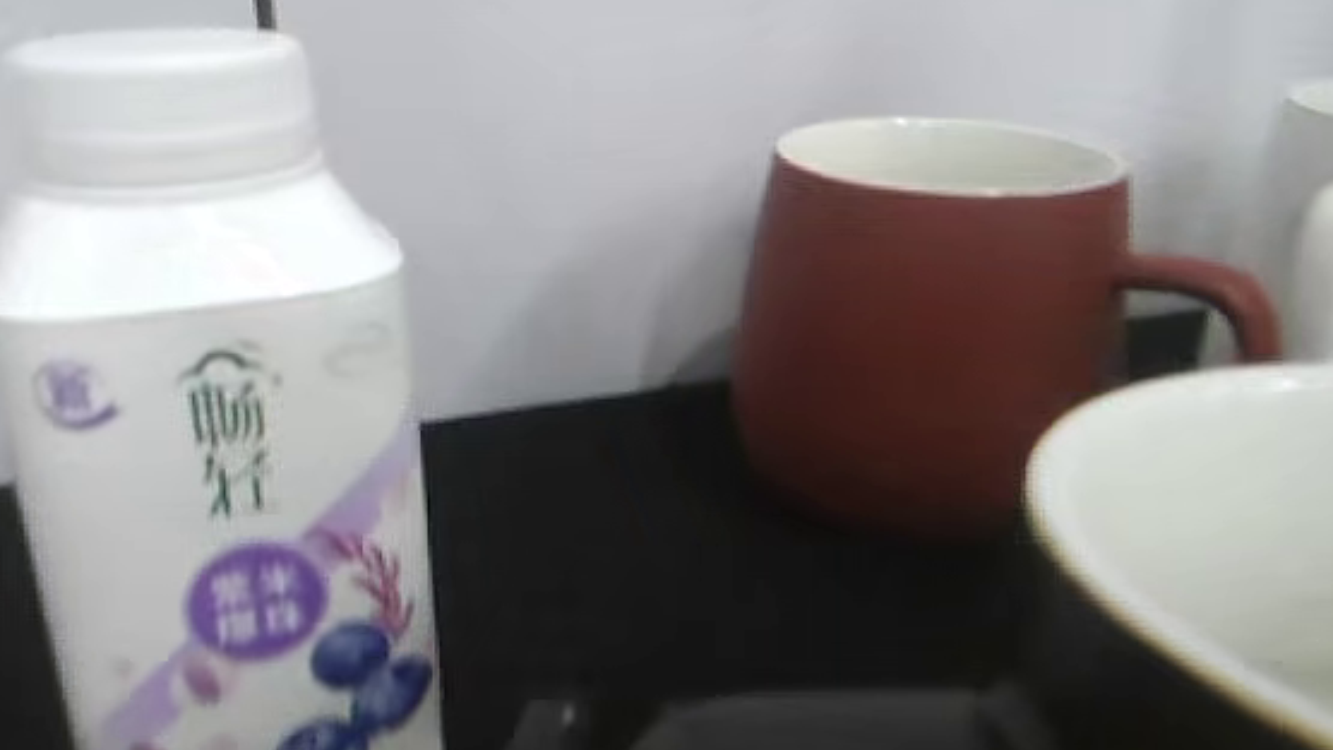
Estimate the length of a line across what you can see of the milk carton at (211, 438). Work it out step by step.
True size ~ 5.3 cm
Edges: (14, 485), (412, 391)
Apparent size = sqrt((412 - 14)**2 + (485 - 391)**2) = 409 px
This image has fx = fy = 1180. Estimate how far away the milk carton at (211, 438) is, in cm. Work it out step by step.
Depth = focal length * true size / apparent size = 1180 * 5.3 / 409 = 15.3 cm
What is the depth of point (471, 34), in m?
0.296
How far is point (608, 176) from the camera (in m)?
0.325
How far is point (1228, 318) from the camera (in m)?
0.250
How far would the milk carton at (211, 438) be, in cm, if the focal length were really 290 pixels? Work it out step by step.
Depth = focal length * true size / apparent size = 290 * 5.3 / 409 = 3.8 cm
